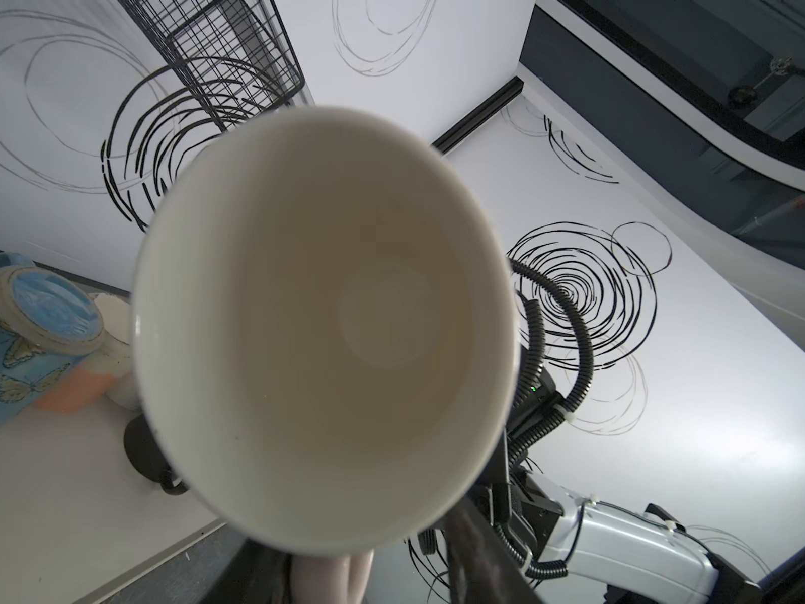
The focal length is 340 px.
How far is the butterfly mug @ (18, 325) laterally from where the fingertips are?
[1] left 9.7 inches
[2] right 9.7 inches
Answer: [1]
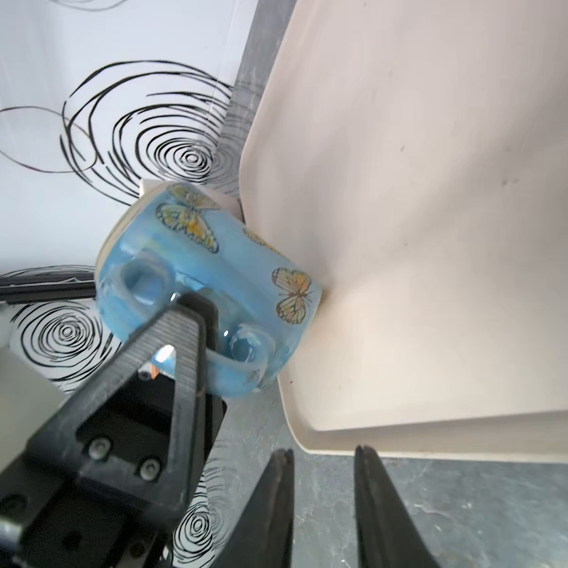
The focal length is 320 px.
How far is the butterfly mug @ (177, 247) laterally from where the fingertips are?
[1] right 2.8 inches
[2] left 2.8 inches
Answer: [2]
